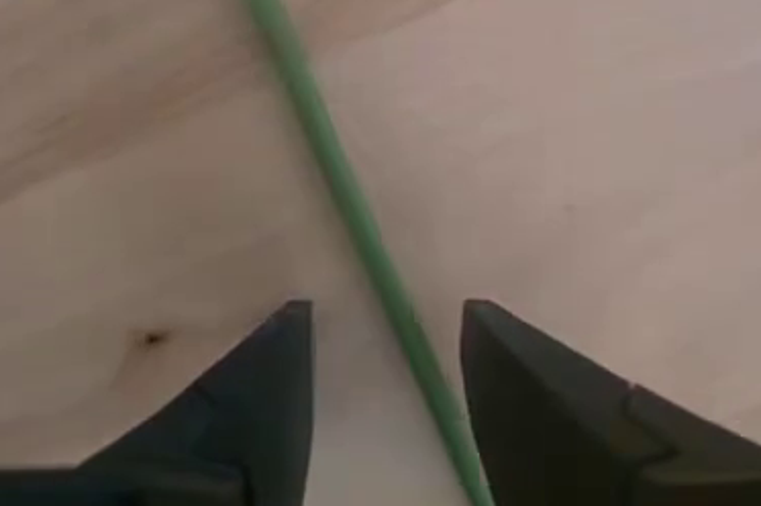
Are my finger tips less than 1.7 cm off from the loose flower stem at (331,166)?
nope
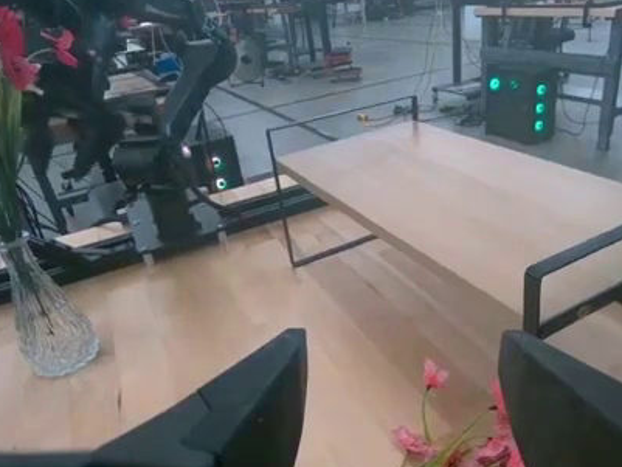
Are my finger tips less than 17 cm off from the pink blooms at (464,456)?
nope
